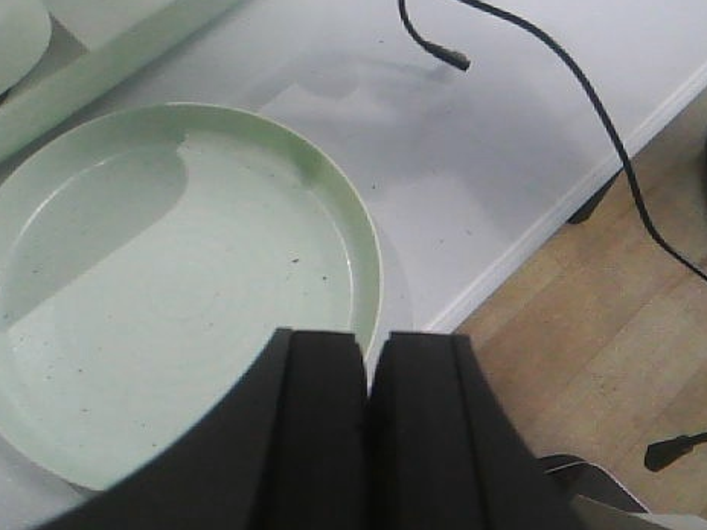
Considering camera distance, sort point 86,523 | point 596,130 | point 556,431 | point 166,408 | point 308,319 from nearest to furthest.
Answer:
point 86,523
point 166,408
point 308,319
point 596,130
point 556,431

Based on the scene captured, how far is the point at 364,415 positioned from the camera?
0.096 metres

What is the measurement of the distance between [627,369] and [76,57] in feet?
3.549

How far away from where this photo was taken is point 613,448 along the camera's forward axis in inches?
45.99

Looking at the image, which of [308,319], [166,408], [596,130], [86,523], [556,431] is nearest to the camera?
[86,523]

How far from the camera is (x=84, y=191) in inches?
14.38

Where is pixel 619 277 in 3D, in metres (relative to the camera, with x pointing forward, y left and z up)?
(1.283, -0.458, -0.022)

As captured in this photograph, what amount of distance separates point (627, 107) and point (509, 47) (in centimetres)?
7.6

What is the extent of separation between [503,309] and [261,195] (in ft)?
3.030

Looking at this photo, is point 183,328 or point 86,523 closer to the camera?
point 86,523

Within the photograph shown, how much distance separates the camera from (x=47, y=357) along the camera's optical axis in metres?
0.334

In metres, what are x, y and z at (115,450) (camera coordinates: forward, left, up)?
(0.322, 0.099, -0.077)

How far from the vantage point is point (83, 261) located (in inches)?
13.90

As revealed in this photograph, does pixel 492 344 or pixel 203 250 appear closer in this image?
pixel 203 250

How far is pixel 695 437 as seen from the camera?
3.871 ft

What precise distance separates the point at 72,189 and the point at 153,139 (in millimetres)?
45

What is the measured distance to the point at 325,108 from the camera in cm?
40.5

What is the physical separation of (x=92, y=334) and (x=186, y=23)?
6.25 inches

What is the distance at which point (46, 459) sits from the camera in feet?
1.006

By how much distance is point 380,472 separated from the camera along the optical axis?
0.289ft

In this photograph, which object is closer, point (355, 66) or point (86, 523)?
point (86, 523)

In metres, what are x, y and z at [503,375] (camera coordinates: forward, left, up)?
(1.198, -0.239, -0.175)

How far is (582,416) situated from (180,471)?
1.186 meters
